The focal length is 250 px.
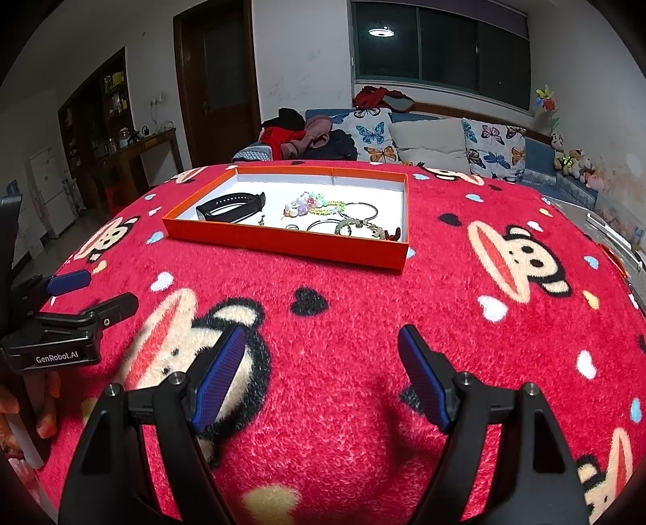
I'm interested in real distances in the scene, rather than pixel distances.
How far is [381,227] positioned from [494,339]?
171 millimetres

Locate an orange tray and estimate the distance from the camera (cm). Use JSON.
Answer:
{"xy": [282, 241], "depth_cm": 23.4}

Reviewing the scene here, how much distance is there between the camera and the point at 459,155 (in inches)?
58.45

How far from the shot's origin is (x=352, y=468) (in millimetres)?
96

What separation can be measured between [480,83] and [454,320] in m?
3.018

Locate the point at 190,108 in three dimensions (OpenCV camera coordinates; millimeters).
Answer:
(-1330, -1547, 1839)

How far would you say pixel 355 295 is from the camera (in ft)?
0.668

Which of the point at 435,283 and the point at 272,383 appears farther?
the point at 435,283

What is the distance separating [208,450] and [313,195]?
12.43 inches

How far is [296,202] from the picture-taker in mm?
319

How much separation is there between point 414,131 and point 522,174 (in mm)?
984

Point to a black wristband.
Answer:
(229, 206)

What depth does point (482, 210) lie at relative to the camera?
312mm

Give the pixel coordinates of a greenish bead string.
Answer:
(359, 225)

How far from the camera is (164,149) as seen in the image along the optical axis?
208.4 centimetres

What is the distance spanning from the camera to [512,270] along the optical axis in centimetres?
21.3

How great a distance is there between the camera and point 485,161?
4.656 feet

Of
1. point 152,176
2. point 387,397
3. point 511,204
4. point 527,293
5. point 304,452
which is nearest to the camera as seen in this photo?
point 304,452

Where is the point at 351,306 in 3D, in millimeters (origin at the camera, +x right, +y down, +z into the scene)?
(22, 34, 194)

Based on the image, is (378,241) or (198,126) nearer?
(378,241)

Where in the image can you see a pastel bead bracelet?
(313, 204)
